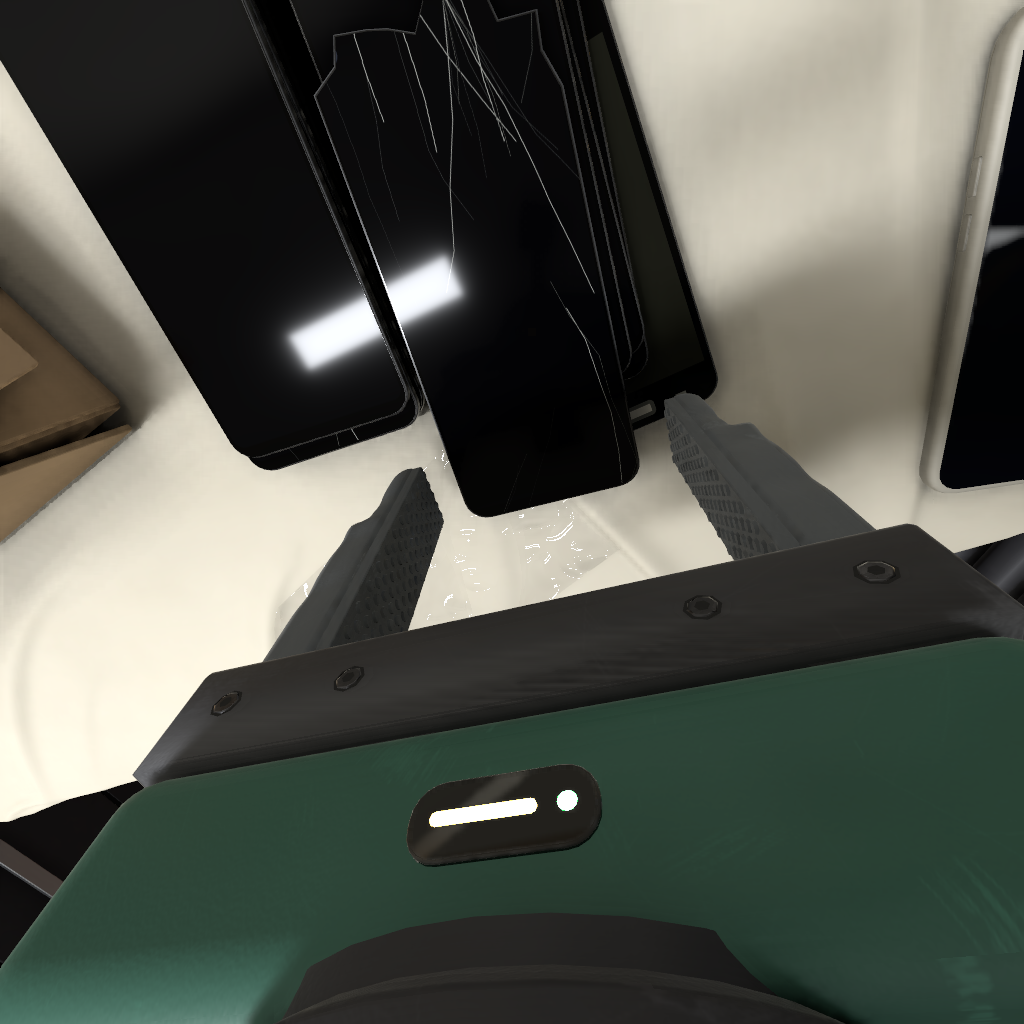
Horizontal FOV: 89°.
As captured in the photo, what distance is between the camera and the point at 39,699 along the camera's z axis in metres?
0.30

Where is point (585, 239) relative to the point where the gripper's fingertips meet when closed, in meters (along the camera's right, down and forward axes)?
(0.010, -0.065, -0.028)

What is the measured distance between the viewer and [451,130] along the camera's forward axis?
0.14 metres

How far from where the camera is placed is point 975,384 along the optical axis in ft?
0.62

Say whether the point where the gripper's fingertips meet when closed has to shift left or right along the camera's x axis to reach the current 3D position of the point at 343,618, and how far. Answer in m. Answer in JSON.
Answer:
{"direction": "left", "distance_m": 0.049}

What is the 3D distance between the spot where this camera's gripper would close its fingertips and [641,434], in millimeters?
53

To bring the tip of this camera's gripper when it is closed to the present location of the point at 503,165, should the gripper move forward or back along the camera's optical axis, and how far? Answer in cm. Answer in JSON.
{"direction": "back", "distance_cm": 3.6}

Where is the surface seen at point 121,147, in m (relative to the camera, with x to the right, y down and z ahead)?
(-0.114, -0.106, 0.150)

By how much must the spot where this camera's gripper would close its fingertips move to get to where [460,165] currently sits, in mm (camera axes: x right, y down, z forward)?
(-27, -83, -36)

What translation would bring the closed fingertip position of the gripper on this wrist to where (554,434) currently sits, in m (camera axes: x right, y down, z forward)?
(0.003, -0.011, 0.001)

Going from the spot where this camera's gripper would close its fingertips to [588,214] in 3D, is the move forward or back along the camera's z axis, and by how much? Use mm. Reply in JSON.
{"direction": "back", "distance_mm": 31}

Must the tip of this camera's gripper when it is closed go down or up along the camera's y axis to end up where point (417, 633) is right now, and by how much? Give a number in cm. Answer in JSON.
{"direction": "down", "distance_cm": 3.6}

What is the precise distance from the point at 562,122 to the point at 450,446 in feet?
0.34

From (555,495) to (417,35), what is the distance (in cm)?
14.0

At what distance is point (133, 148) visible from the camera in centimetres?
15.0

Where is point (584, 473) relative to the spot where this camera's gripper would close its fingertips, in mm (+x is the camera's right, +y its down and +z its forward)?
(15, 3, 7)

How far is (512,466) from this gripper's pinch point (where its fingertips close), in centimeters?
1.4

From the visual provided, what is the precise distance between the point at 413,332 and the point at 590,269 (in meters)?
0.06

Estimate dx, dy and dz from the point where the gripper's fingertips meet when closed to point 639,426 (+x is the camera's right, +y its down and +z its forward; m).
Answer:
(0.038, -0.017, 0.018)

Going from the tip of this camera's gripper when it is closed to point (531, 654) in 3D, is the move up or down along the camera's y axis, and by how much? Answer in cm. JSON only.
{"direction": "down", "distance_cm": 3.6}
